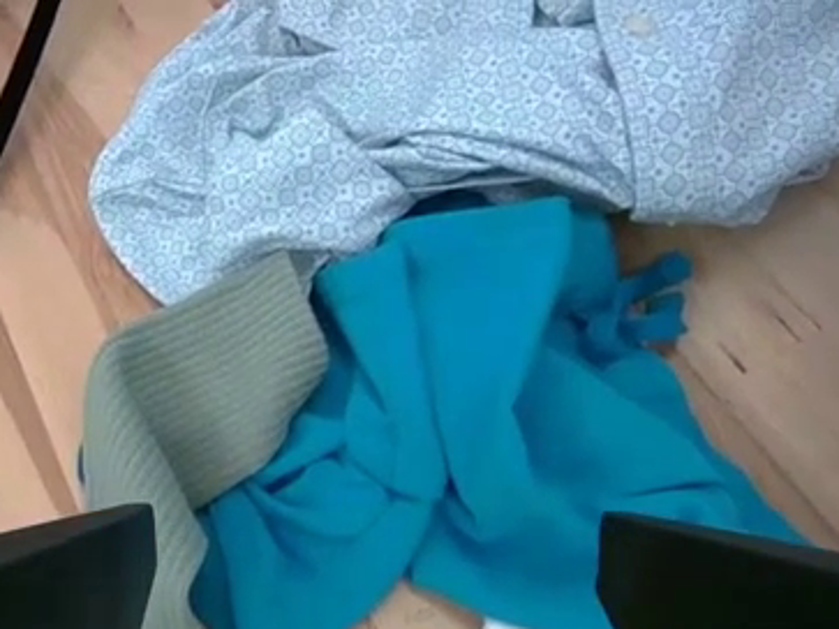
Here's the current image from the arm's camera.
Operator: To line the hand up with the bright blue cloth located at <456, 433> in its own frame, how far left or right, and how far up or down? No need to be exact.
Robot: The in-plane displacement from the gripper axis to the bright blue cloth located at <456, 433> amounts to 0.04 meters right and 0.04 meters down.
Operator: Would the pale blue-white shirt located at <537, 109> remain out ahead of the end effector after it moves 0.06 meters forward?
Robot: Yes.
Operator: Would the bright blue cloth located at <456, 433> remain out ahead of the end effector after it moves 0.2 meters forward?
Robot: No.
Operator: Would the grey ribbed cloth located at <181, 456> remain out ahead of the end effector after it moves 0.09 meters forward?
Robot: Yes.
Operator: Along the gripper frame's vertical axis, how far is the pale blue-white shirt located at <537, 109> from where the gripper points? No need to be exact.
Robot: The gripper's vertical error to the pale blue-white shirt located at <537, 109>, expressed in its own frame, is 0.06 meters up.
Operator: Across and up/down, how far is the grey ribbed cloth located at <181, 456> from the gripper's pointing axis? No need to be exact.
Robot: In the end effector's frame, pointing the fingers straight at the grey ribbed cloth located at <181, 456> calls for a shift of 0.06 meters left and 0.07 meters down.
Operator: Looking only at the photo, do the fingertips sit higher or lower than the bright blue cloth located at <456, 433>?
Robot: The fingertips are lower in the photo.
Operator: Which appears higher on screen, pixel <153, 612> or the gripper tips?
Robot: The gripper tips are higher in the photo.
